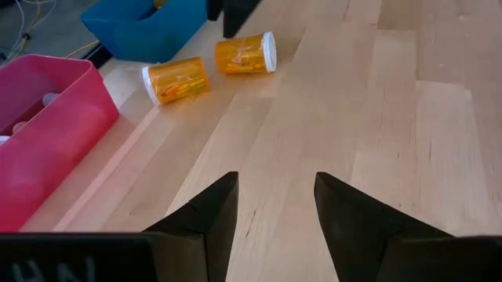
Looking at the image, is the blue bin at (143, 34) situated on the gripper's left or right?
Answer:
That's left.
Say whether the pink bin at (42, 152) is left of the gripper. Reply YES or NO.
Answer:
YES.
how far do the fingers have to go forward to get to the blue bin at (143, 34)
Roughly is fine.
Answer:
Something like 27 centimeters.
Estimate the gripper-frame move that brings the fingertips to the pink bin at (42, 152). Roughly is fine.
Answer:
You'd move 21 centimeters left, 3 centimeters down and 12 centimeters forward.
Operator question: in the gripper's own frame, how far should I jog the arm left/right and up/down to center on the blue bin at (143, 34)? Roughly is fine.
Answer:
The in-plane displacement from the gripper axis to the blue bin at (143, 34) amounts to 16 centimeters left and 8 centimeters up.
